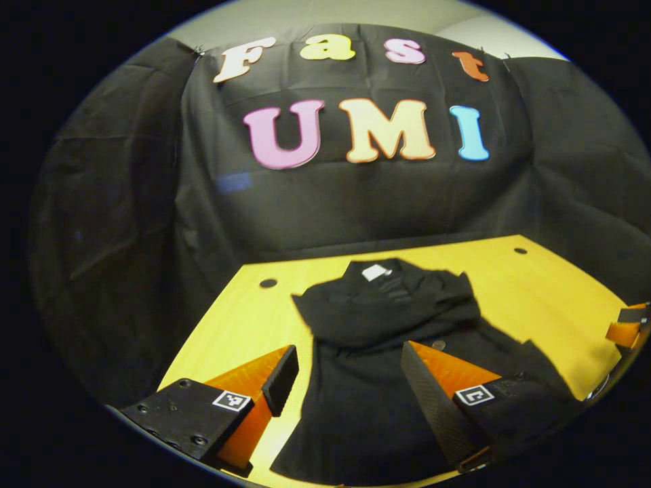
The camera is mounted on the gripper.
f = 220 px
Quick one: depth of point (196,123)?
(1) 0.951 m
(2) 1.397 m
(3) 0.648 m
3
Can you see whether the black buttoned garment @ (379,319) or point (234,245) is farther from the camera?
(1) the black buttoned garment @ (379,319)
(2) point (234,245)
2
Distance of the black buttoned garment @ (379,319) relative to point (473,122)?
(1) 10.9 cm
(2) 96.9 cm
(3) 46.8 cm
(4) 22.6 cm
2
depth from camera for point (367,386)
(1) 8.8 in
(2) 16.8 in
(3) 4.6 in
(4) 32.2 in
1
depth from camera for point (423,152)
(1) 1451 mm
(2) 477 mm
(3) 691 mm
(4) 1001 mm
3
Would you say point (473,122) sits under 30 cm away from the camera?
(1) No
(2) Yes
1
